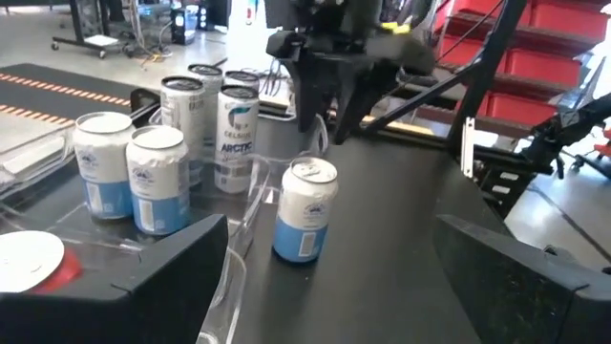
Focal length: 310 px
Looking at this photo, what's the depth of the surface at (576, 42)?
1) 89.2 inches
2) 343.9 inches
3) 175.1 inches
1) 89.2 inches
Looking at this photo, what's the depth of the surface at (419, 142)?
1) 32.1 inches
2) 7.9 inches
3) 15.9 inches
1) 32.1 inches
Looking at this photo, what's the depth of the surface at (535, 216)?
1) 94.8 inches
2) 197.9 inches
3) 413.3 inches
1) 94.8 inches
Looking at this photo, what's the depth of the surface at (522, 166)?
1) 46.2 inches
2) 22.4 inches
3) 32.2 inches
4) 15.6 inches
3) 32.2 inches
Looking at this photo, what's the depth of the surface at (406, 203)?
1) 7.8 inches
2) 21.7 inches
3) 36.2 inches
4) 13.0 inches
2) 21.7 inches
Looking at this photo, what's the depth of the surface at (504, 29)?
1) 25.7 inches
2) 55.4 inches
1) 25.7 inches
